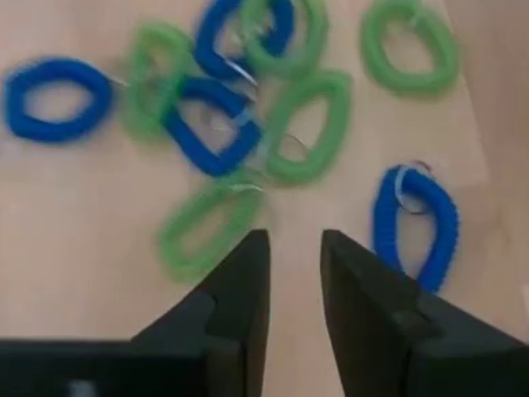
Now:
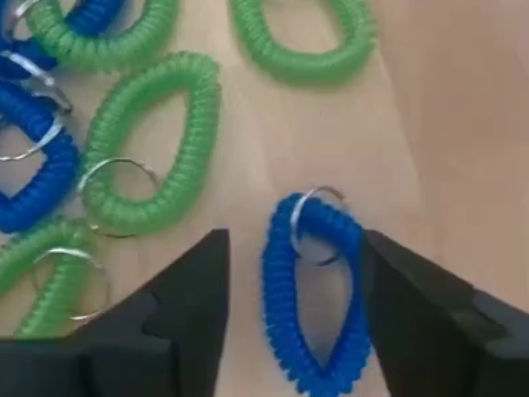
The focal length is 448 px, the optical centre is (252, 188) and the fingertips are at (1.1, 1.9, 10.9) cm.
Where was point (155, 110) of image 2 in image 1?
[308, 105]
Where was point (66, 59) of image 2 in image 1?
[258, 70]
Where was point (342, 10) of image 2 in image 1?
[438, 47]
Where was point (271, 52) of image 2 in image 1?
[386, 72]
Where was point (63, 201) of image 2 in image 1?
[248, 157]
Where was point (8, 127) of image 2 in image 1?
[218, 109]
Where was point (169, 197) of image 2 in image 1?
[313, 161]
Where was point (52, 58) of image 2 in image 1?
[249, 69]
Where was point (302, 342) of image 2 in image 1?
[399, 265]
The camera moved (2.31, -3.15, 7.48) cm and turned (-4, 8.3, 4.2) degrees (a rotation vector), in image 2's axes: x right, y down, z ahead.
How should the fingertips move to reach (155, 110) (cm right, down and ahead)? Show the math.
Match in image 1: (308, 105)
Lens distortion: small
Without the rotation = (308, 105) rotated by (4, -8.3, -4.2) degrees = (236, 71)
Shift in x = 236 - 155 = 81 px
Pixels from centre = 236 - 252 = -16 px
Depth = (focal length * move right - pixels from centre * move ahead) / shift = (448 * 2.31 - (-16) * 7.48) / 81 = (1034.88 - (-119.68)) / 81 = 1154.56 / 81 = 14.3 cm
Right of the camera = (x - centre x) * depth / focal length = (155 - 252) * 14.3 / 448 = -3.1 cm
Down from the camera = (y - centre y) * depth / focal length = (110 - 188) * 14.3 / 448 = -2.5 cm
Offset = (right, down, depth) - fingertips = (-3.1, -2.5, 14.3) - (1.1, 1.9, 10.9) = (-4.2, -4.4, 3.4) cm
Between the fingers? no
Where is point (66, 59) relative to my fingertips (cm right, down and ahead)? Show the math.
Match in image 1: (258, 70)
Lens distortion: small
Without the rotation = (258, 70) rotated by (4, -8.3, -4.2) degrees = (182, 37)
Shift in x = 182 - 66 = 116 px
Pixels from centre = 182 - 252 = -70 px
Depth = (focal length * move right - pixels from centre * move ahead) / shift = (448 * 2.31 - (-70) * 7.48) / 116 = (1034.88 - (-523.6)) / 116 = 1558.48 / 116 = 13.4 cm
Right of the camera = (x - centre x) * depth / focal length = (66 - 252) * 13.4 / 448 = -5.6 cm
Down from the camera = (y - centre y) * depth / focal length = (59 - 188) * 13.4 / 448 = -3.9 cm
Offset = (right, down, depth) - fingertips = (-5.6, -3.9, 13.4) - (1.1, 1.9, 10.9) = (-6.7, -5.8, 2.5) cm
Between the fingers? no
